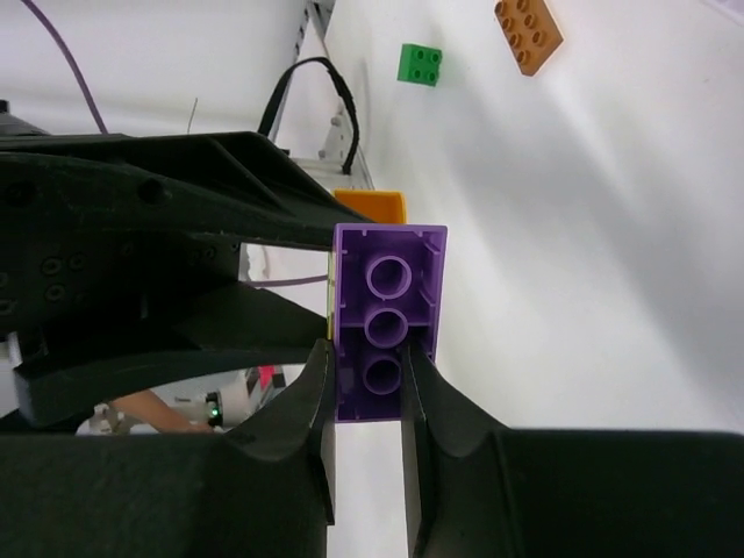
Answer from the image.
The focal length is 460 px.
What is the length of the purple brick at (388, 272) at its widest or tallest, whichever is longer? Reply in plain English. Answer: The object referred to as the purple brick at (388, 272) is roughly 6.2 cm long.
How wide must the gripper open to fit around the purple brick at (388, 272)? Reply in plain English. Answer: The width across the purple brick at (388, 272) works out to 3.2 cm.
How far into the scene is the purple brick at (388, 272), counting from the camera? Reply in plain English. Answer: The depth of the purple brick at (388, 272) is 14.3 cm.
